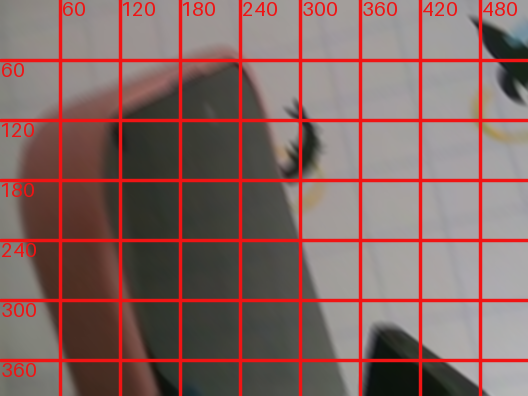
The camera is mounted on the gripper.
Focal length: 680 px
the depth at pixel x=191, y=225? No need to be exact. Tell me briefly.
Depth: 9 centimetres.
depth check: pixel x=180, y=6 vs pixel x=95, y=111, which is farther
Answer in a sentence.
Pixel x=180, y=6 lies farther out.
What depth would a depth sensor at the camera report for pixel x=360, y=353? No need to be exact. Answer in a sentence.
It's 70 centimetres away.
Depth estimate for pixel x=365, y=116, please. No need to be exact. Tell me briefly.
Close to 71 centimetres.
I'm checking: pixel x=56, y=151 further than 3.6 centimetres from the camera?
Yep
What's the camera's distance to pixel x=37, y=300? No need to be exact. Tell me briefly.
70 centimetres from the camera.
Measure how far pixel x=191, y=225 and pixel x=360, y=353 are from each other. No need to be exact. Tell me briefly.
About 63 centimetres, straight-line.
